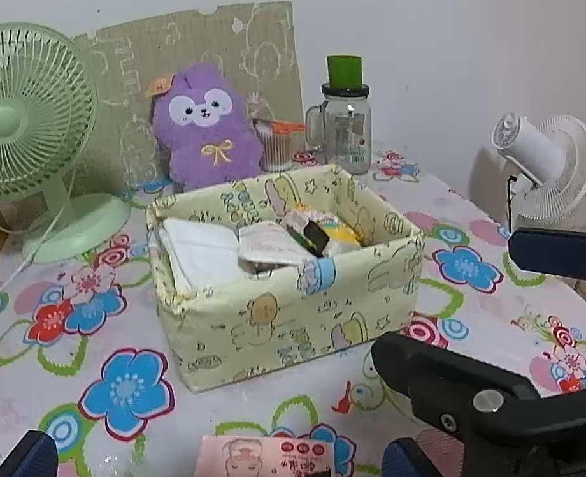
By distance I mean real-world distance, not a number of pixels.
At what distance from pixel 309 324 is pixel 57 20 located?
57.5cm

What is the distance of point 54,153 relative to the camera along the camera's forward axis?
38.1cm

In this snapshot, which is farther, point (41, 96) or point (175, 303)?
point (41, 96)

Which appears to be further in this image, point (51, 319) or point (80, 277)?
point (80, 277)

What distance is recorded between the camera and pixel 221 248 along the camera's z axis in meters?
0.300

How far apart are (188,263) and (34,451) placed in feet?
0.635

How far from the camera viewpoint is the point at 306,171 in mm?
396

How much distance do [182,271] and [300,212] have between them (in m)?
0.140

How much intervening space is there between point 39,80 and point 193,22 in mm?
306

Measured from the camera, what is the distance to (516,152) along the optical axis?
2.331 feet

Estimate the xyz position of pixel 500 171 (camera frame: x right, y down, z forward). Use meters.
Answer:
(0.559, -0.204, 0.941)

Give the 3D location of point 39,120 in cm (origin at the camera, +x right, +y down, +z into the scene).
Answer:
(-26.0, -14.3, 34.7)

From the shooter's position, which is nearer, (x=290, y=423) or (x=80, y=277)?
(x=290, y=423)

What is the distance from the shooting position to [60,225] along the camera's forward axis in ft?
1.614

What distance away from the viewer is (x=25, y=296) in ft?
1.309

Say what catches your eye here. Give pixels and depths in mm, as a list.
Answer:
- yellow cartoon-print fabric box (277, 324): 261 mm
- green desk fan (9, 125): 324 mm
- cotton-swab tub (279, 144): 623 mm
- pink tissue packet (267, 467): 221 mm
- purple plush toy (206, 125): 536 mm
- green lid (344, 73): 551 mm

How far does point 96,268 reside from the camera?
1.438 feet

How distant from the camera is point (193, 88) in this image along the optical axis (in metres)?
0.557
